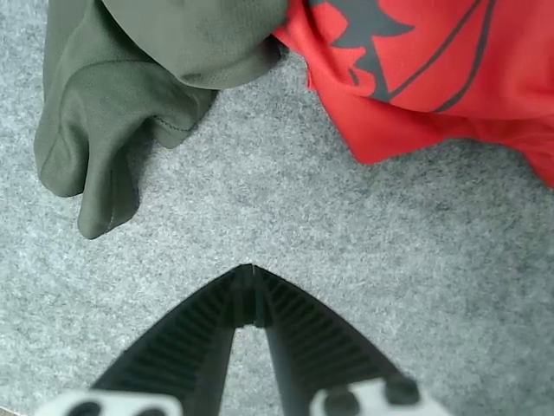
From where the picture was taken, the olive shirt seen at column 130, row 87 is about 7.0 inches away.
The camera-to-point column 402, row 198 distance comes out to 8.7 inches.
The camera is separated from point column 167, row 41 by 6.2 inches.
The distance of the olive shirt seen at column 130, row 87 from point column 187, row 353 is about 5.2 inches.
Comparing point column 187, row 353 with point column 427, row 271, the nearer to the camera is point column 187, row 353.
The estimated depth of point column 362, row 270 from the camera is 9.0 inches.
